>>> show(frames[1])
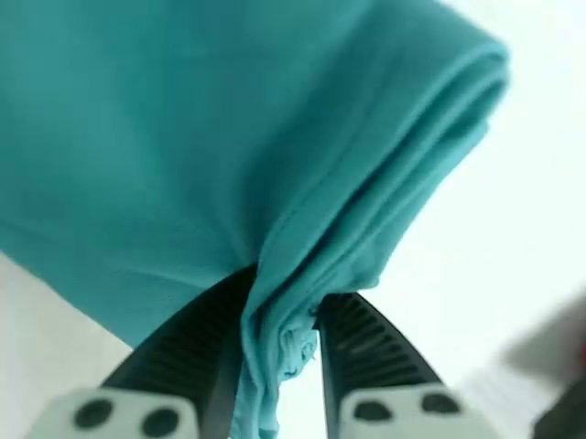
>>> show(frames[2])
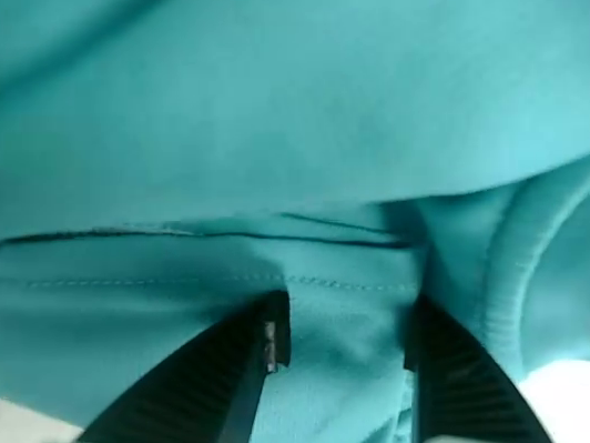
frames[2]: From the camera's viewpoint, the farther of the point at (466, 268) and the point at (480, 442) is the point at (466, 268).
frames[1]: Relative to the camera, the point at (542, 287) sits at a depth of 18 centimeters.
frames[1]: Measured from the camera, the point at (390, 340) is 10 centimeters away.
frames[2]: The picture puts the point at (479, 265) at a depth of 12 centimeters.
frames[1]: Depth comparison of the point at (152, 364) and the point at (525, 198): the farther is the point at (525, 198).
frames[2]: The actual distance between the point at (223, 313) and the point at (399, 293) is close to 5 centimeters.
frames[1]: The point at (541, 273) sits 18 centimeters from the camera.
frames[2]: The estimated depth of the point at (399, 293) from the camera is 12 centimeters.
